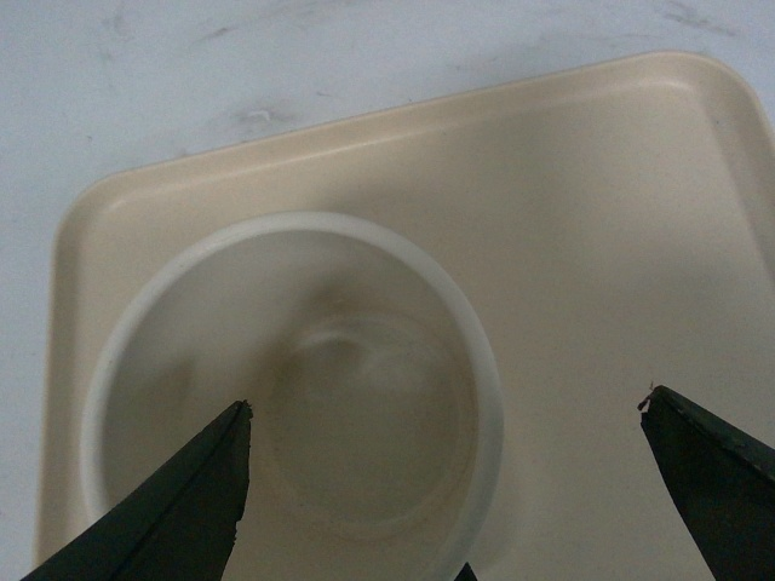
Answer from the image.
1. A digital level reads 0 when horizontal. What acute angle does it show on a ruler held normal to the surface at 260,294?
Roughly 2°
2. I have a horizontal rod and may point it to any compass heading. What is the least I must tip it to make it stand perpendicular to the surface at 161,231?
Roughly 89°
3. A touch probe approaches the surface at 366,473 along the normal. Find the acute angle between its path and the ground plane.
Roughly 88°
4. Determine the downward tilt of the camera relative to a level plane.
Roughly 72°
